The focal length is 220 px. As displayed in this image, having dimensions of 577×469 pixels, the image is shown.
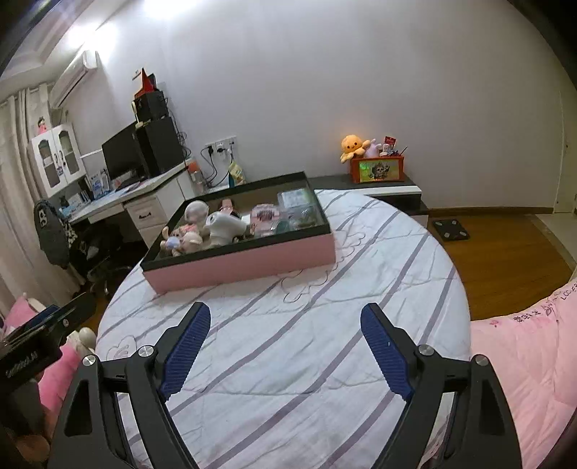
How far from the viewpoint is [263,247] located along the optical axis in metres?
0.272

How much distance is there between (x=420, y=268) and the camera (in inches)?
9.46

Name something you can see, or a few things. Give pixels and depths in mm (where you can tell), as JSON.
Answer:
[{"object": "clear plastic case", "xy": [297, 202]}, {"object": "pink box", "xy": [252, 258], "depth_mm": 280}, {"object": "striped bedspread", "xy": [306, 360], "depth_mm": 186}]

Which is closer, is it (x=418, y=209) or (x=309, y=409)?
(x=309, y=409)

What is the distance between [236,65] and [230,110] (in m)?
0.335

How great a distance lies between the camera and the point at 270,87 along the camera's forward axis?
3.755ft

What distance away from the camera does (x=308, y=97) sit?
1.163m

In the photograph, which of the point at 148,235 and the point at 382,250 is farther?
the point at 148,235

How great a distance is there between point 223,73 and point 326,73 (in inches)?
26.23

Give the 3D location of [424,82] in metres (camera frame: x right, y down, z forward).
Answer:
(0.924, -1.087, 0.938)

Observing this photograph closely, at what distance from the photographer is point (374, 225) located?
1.100ft

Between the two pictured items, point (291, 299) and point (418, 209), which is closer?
point (291, 299)

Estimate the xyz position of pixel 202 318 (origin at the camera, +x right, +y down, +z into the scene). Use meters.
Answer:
(-0.041, 0.036, 0.103)

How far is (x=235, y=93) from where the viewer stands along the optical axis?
118.1cm

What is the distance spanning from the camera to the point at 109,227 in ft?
5.170

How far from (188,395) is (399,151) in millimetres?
1623

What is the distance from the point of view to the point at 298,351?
196 mm

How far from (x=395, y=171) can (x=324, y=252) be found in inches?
46.19
